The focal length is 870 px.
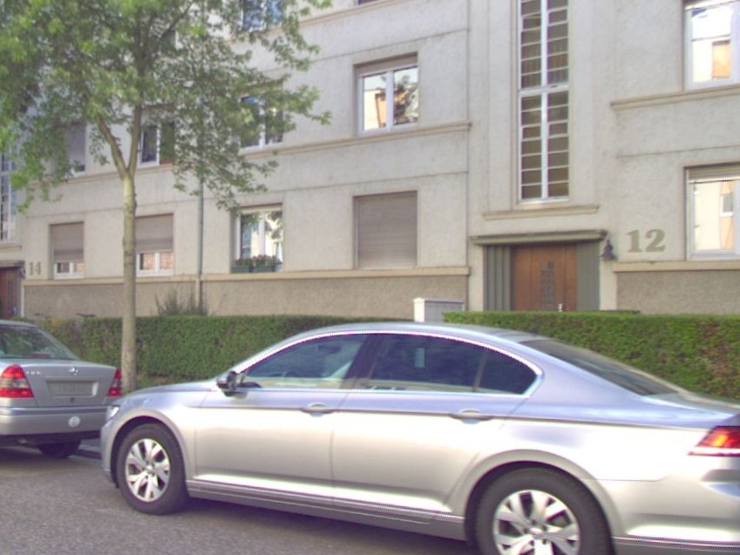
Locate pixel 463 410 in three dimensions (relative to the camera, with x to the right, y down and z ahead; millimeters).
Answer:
(505, 736, 5156)

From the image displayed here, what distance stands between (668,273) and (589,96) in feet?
12.1

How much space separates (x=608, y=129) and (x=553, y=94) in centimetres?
159

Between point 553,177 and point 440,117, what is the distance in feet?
12.8

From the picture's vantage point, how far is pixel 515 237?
18.9 meters

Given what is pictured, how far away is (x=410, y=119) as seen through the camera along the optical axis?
20627mm

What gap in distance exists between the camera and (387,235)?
20.3m

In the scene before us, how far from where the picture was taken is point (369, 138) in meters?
21.6

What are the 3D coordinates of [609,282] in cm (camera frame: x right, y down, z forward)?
(443, 10, 1800)

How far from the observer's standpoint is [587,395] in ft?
16.3

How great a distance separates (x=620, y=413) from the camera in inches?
191

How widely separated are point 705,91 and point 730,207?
6.92 feet

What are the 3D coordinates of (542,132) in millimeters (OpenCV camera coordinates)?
(3778, -3189, 21072)

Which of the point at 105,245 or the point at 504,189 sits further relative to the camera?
the point at 105,245

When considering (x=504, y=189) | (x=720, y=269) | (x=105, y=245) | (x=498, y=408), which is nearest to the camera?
(x=498, y=408)

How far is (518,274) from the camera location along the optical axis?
19.3m

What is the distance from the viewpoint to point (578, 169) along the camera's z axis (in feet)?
71.7

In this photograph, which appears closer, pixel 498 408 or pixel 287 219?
pixel 498 408

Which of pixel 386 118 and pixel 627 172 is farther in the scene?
pixel 386 118

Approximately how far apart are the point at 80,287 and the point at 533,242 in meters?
13.6

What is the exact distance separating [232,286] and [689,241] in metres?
10.3

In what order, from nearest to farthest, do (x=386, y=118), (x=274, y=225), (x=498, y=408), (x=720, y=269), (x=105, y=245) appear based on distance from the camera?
(x=498, y=408)
(x=720, y=269)
(x=386, y=118)
(x=274, y=225)
(x=105, y=245)

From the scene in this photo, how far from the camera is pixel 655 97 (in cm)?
1768
